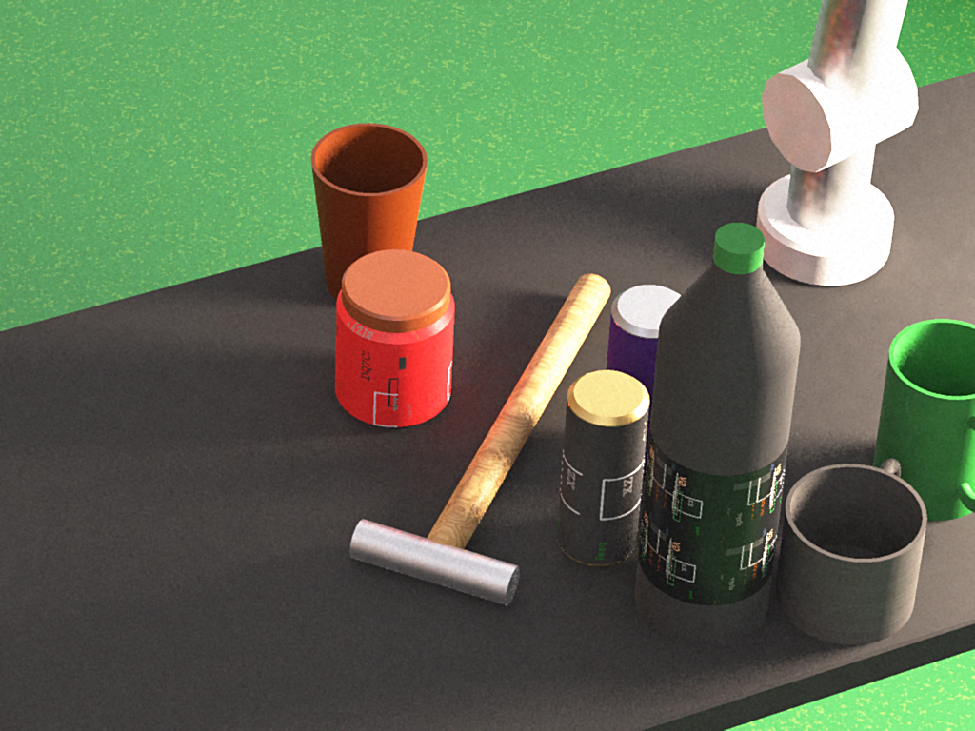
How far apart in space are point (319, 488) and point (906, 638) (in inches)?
16.04

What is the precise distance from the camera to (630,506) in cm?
256.6

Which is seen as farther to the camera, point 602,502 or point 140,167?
point 140,167

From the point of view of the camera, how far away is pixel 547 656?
2533 mm

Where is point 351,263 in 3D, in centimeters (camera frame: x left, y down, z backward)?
(9.5, -7.2, -274.8)

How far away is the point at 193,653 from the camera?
8.275ft

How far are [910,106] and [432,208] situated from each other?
4.048 feet

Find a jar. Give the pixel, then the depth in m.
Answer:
[394, 339], 2.630 m

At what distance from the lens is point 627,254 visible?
2.837m

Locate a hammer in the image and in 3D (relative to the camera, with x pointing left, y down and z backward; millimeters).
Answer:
[487,470], at (0, 71, -2625)

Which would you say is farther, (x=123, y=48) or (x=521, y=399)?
(x=123, y=48)

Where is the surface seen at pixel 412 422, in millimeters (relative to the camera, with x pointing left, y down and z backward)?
(51, 39, -2681)

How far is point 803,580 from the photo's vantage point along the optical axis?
253.1cm

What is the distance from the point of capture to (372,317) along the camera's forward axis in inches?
103.27

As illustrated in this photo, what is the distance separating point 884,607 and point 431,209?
1472 millimetres

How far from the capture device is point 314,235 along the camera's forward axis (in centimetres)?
390.1

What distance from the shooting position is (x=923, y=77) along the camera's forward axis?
4.133 metres

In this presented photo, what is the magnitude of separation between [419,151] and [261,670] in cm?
42.4

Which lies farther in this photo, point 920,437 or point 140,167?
point 140,167
